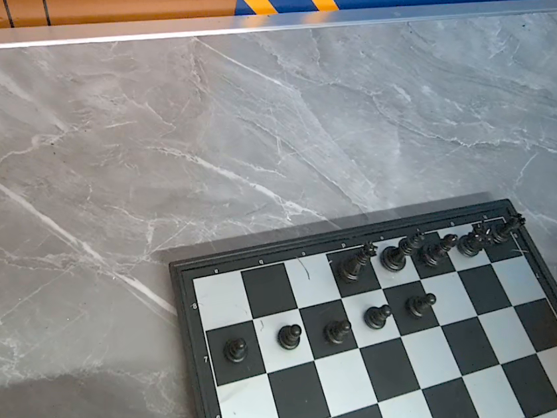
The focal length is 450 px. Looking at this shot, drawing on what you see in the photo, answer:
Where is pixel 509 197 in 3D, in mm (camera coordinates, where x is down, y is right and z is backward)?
(-10, 225, -465)

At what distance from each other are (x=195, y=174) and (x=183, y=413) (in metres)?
0.181

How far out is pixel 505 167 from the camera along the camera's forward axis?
483mm

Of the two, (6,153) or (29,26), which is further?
(29,26)

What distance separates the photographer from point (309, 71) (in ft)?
1.564

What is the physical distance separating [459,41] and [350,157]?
0.786 ft

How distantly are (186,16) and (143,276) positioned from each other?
0.298 meters

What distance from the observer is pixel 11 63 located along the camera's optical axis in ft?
1.275

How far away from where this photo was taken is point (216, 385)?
293mm

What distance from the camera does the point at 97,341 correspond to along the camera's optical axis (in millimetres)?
304

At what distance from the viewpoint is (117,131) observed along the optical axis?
385 millimetres

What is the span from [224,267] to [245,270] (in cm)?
1.6

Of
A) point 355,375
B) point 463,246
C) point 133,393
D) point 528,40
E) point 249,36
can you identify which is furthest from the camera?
point 528,40

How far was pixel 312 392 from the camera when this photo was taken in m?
0.307

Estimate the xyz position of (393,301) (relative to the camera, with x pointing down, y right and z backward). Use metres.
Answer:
(0.067, 0.086, -0.355)

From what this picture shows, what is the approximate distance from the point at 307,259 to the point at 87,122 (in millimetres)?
221

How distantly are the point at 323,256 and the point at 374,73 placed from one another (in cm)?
23.4

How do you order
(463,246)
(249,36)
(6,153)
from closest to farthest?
(6,153) < (463,246) < (249,36)

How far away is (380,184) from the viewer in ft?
1.416

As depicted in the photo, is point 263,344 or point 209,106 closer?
point 263,344

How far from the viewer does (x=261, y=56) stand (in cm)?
46.9

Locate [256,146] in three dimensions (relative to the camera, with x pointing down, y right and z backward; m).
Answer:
(-0.054, -0.023, -0.415)

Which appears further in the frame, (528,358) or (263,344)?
(528,358)
